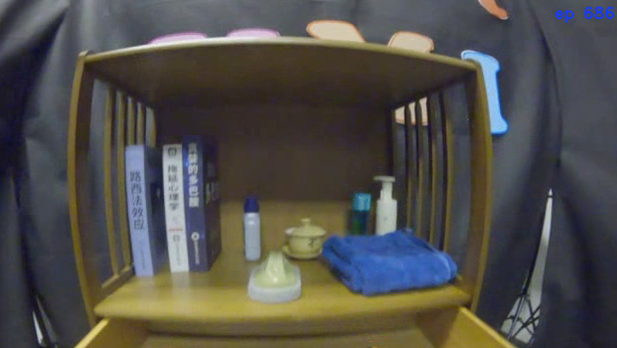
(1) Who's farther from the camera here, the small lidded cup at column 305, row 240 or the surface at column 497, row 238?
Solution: The surface at column 497, row 238
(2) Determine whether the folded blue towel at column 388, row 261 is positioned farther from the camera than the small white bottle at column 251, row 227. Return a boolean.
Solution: False
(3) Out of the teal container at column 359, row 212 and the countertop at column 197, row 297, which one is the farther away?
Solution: The teal container
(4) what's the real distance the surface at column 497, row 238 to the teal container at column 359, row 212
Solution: 19.7 in
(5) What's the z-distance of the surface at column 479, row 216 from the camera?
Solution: 16.2 in
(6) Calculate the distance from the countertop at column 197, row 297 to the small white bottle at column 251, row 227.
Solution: 8.7 in
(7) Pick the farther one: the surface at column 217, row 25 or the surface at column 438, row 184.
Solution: The surface at column 217, row 25
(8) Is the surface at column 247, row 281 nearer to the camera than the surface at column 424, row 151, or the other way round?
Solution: The surface at column 247, row 281
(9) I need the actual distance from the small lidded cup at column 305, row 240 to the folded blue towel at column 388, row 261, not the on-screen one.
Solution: 7.9 in
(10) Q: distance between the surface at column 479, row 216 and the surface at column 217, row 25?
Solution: 27.5 in
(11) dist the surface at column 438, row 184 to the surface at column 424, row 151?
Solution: 3.7 in
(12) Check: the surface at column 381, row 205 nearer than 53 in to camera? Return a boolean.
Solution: True
